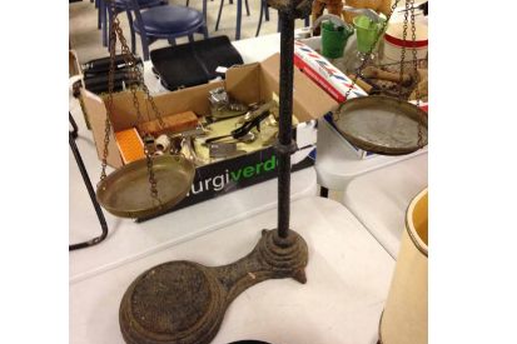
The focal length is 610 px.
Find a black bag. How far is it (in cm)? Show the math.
Position in the image: (193, 61)
Edge pixels: (154, 71), (237, 51)
Size in the image = √((237 − 154)² + (71 − 51)²) = 85 px
Real size ≈ 18.9 cm
Distance from the camera = focal length × real size ÷ size in the image = 610 × 18.9 ÷ 85 = 135.6 cm
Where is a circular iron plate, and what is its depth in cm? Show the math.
Position in the image: (138, 188)
Edge pixels: (99, 202), (194, 172)
Size in the image = √((194 − 99)² + (202 − 172)²) = 100 px
Real size ≈ 15.0 cm
Distance from the camera = focal length × real size ÷ size in the image = 610 × 15.0 ÷ 100 = 91.5 cm
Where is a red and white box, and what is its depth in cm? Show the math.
Position in the image: (332, 84)
Edge pixels: (294, 41), (376, 155)
Size in the image = √((376 − 294)² + (155 − 41)²) = 140 px
Real size ≈ 26.1 cm
Distance from the camera = focal length × real size ÷ size in the image = 610 × 26.1 ÷ 140 = 113.7 cm
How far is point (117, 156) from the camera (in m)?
1.07
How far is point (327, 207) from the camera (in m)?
1.05
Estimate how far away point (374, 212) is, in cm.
102.1
